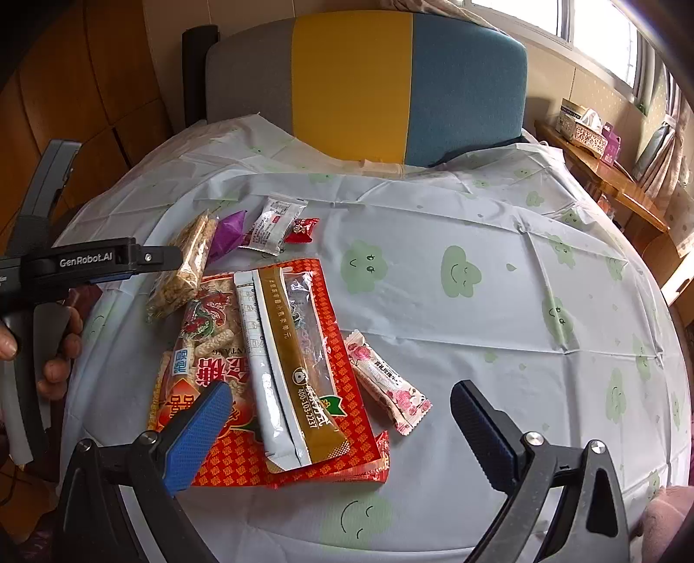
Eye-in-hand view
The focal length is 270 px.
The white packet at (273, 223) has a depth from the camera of 28.0 cm.
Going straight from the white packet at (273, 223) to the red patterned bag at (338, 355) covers 17.4 cm.
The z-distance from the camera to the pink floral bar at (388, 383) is 17.8 cm.
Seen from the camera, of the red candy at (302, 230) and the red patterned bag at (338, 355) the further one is the red candy.
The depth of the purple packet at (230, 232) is 24.7 cm.
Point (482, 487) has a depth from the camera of 13.8 cm.
